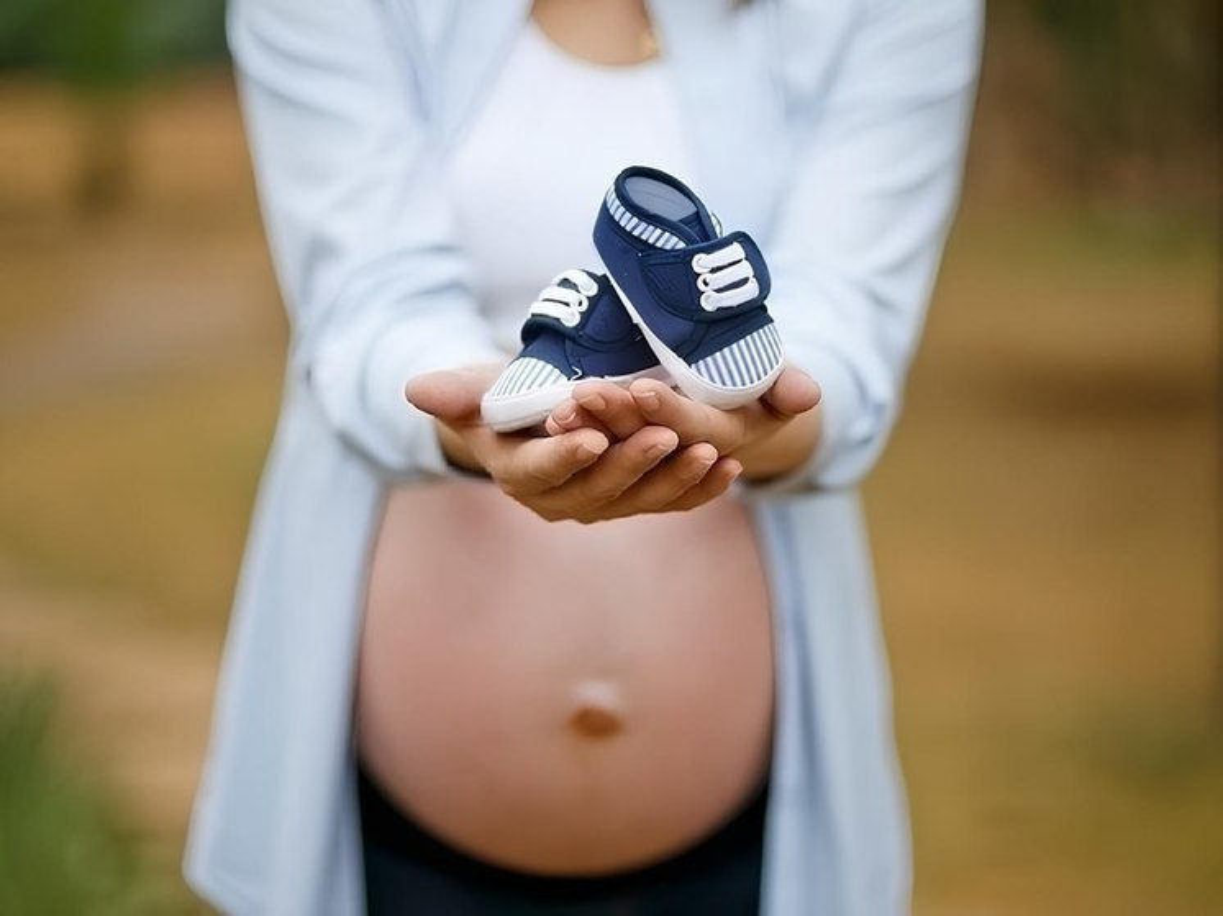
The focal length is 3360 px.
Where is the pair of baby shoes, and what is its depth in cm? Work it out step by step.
Position in the image: (648, 310)
Edges: (481, 405), (759, 251)
Size in pixels = √((759 - 481)² + (405 - 251)²) = 318 px
Real size ≈ 15.4 cm
Depth = focal length × real size / size in pixels = 3360 × 15.4 / 318 = 162.7 cm
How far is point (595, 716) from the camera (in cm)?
181.6
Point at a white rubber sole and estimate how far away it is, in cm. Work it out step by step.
Position in the image: (548, 400)
Edges: (484, 418), (664, 369)
Size in pixels = √((664 - 484)² + (418 - 369)²) = 187 px
Real size ≈ 9.0 cm
Depth = focal length × real size / size in pixels = 3360 × 9.0 / 187 = 161.7 cm
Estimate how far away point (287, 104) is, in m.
1.832
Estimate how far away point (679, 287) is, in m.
1.613
